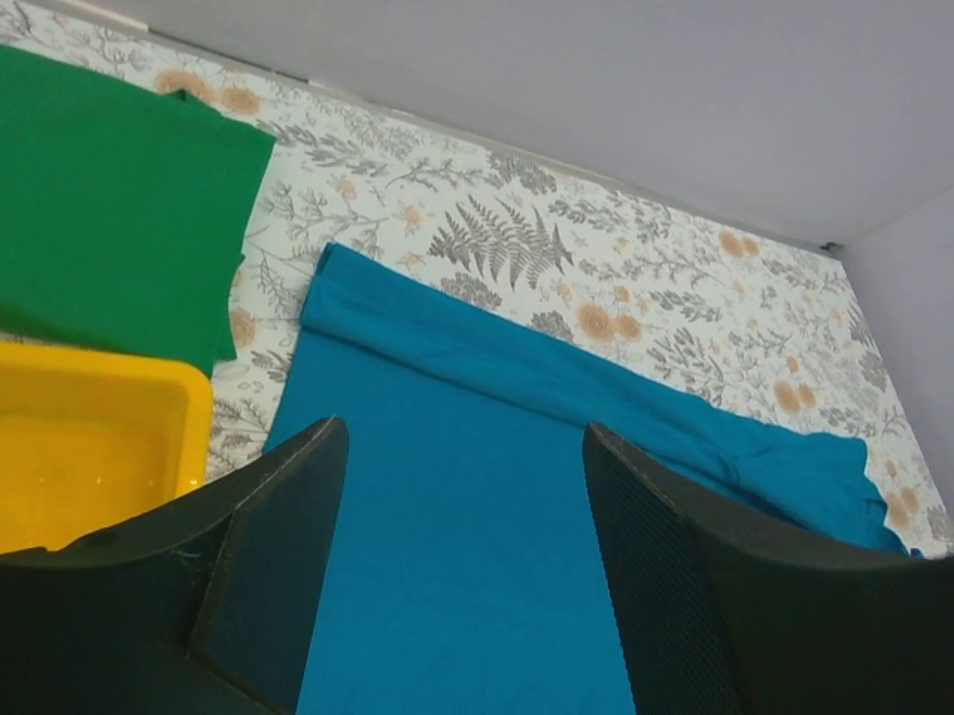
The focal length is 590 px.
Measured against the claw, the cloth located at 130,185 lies left.
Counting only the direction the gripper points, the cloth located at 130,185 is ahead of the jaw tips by 23.3 centimeters.
